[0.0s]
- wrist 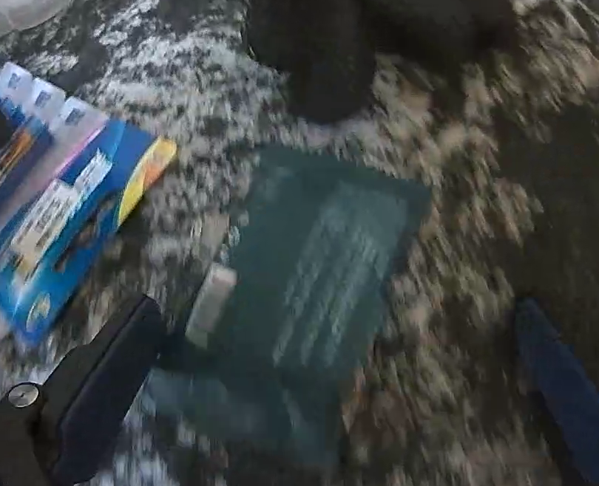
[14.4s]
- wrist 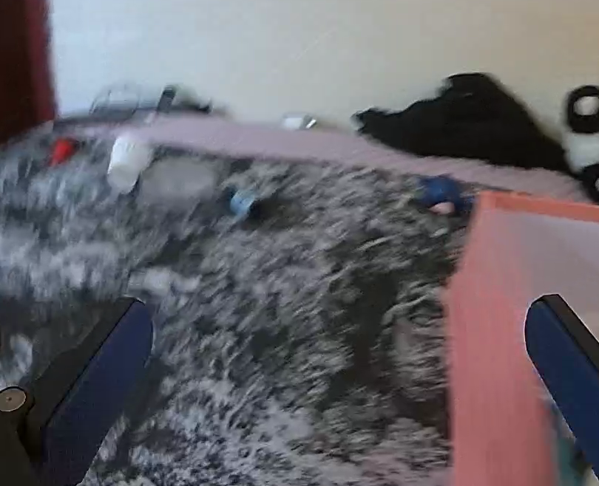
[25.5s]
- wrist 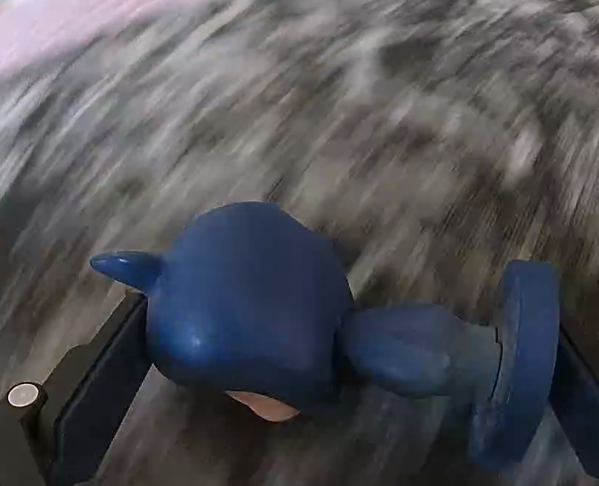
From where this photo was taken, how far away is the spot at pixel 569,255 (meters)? 0.128 meters
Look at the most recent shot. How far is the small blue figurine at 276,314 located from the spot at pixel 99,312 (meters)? 0.080 meters
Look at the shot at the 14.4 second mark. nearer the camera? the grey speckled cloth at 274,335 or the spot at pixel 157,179 the grey speckled cloth at 274,335
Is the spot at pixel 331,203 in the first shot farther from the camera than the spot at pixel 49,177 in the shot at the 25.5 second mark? no
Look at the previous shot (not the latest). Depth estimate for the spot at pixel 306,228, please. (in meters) 0.537 meters
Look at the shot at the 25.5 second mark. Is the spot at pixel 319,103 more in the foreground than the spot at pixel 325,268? no
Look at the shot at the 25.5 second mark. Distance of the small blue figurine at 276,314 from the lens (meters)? 0.096 meters
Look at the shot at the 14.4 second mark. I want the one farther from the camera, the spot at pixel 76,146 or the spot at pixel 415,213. the spot at pixel 76,146
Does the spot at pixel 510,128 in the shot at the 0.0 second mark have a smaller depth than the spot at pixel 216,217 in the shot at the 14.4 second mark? yes
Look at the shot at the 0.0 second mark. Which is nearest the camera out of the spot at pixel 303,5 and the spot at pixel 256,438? the spot at pixel 256,438
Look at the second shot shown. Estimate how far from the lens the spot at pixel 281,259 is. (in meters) 0.487 meters
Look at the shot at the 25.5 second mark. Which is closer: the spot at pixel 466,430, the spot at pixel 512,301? the spot at pixel 512,301
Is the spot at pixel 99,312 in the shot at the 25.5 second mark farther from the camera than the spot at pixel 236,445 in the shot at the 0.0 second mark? yes
